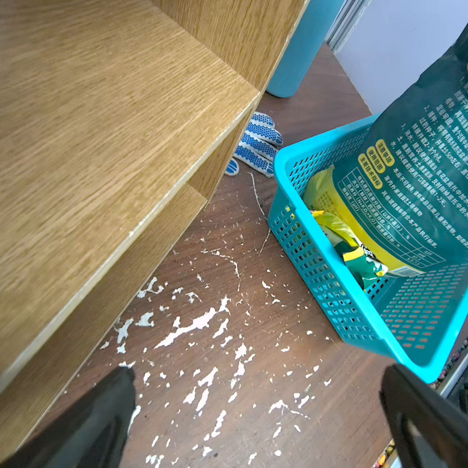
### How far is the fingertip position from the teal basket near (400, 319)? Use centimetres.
Something like 31.7 centimetres.

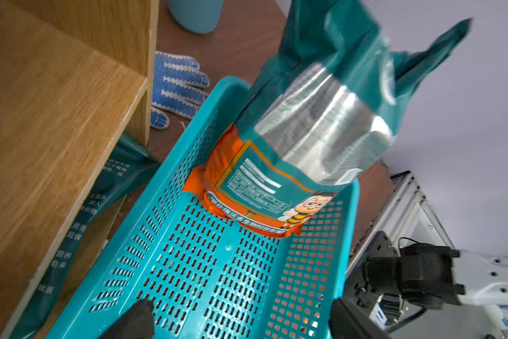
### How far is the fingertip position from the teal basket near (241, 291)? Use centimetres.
Something like 25.0 centimetres.

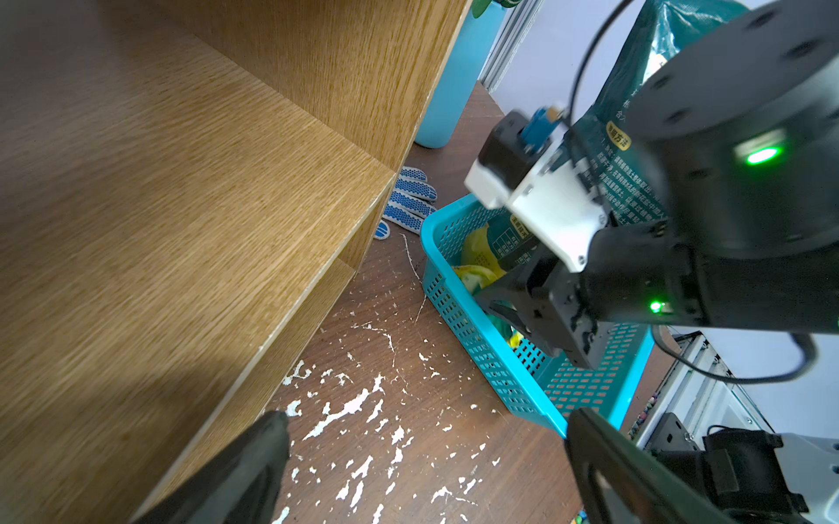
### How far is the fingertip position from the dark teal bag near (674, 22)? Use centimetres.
Something like 29.7 centimetres.

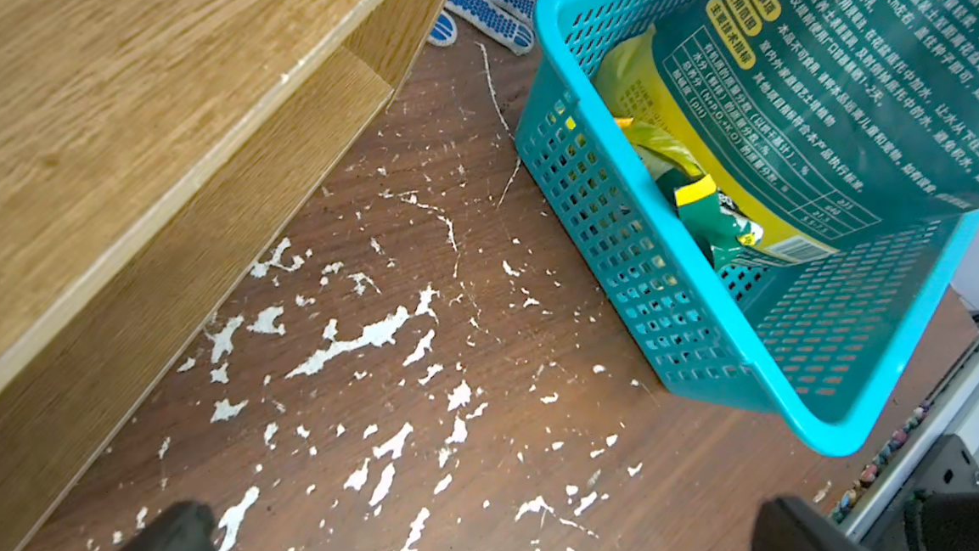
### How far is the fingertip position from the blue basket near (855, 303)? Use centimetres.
Something like 36.8 centimetres.

